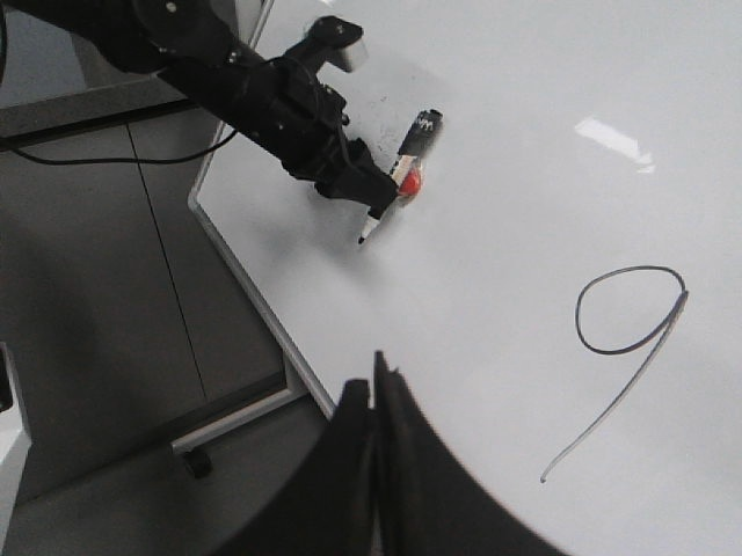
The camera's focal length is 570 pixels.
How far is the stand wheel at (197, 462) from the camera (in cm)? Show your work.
Physical span: about 6.3 cm
Edges: (192, 451), (205, 476)
Apparent span = sqrt((205 - 192)^2 + (476 - 451)^2) = 28 px
Depth = focal length * physical span / apparent span = 570 * 6.3 / 28 = 128.2 cm
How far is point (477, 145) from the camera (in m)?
0.483
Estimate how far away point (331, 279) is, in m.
0.614
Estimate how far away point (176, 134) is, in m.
0.884
